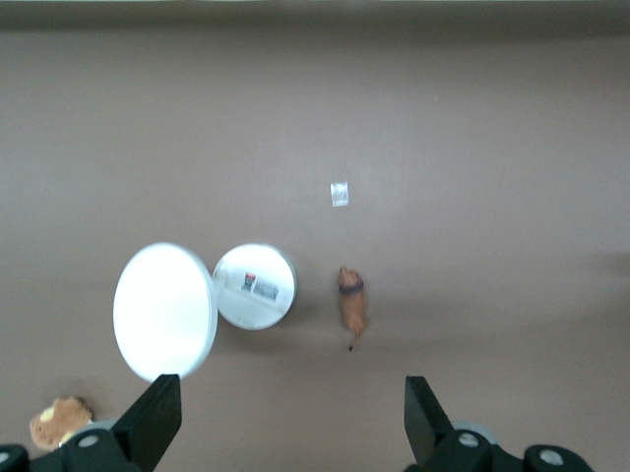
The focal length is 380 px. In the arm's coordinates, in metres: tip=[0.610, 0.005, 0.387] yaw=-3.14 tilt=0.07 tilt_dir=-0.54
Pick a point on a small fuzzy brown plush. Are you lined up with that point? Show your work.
Small fuzzy brown plush: pixel (350, 282)
Where the gripper would land: (328, 268)
Gap right in the picture ≈ 0.030 m
Gap up in the picture ≈ -0.009 m
Picture right, in the arm's axes = (cos(yaw), sin(yaw)) = (cos(-3.14), sin(-3.14)) = (-1.000, -0.002)
Picture up, in the arm's axes = (-sin(yaw), cos(yaw)) = (0.002, -1.000)
Move = gap right × picture right + gap up × picture up = 0.030 × (-1.000, -0.002) + (-0.009) × (0.002, -1.000) = (-0.030, 0.009) m
Target = tip + move = (0.610, 0.005) + (-0.030, 0.009) = (0.580, 0.014) m
Distance to move = √((-0.030)² + 0.009²) = 0.031 m
Lined up (within 0.02 m)? 0.031 ≥ 0.02, so no
